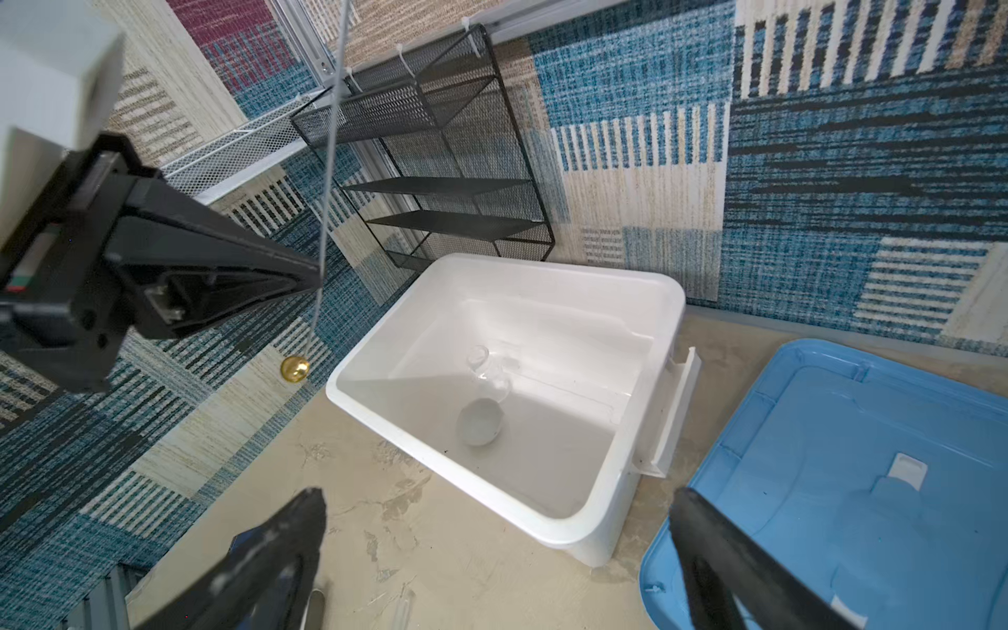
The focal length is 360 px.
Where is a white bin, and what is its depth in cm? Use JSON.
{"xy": [575, 326], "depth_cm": 43.1}
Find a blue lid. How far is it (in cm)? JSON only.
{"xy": [848, 429], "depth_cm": 34.2}
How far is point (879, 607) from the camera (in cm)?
26.1
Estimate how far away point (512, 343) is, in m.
0.535
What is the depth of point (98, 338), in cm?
15.9
